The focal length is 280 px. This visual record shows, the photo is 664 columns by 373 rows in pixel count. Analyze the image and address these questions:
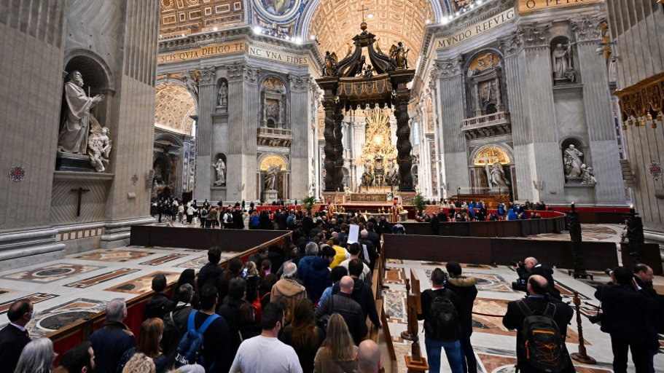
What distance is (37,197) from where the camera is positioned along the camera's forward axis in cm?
640

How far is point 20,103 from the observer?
20.1ft

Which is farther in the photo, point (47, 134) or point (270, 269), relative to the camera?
point (47, 134)

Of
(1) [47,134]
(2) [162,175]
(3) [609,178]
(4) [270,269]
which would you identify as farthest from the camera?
(2) [162,175]

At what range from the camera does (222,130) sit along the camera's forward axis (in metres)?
20.5

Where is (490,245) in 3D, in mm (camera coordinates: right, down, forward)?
(3864, 1451, 6766)

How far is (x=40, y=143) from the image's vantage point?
21.4 feet

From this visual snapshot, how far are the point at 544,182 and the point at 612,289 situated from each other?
50.0 feet

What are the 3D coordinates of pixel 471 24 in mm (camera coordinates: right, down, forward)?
(9291, -10824, 18484)

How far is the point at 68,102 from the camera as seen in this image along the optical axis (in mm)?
7383

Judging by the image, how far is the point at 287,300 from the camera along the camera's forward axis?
8.04ft

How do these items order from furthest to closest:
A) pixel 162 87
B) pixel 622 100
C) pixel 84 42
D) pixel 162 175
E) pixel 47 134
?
pixel 162 175 > pixel 162 87 > pixel 84 42 > pixel 47 134 > pixel 622 100

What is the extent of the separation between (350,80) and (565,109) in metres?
11.7

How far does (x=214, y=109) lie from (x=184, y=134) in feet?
38.2

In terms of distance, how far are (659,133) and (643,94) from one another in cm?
277

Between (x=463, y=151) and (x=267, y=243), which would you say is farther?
(x=463, y=151)

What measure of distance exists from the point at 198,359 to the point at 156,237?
8123 millimetres

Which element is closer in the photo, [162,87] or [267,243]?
[267,243]

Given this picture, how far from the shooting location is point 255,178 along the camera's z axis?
2033 cm

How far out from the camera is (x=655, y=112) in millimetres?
4164

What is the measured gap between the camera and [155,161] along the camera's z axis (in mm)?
27594

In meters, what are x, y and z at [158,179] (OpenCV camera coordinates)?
(-17.25, -0.69, 27.55)

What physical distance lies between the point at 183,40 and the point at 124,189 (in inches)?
692
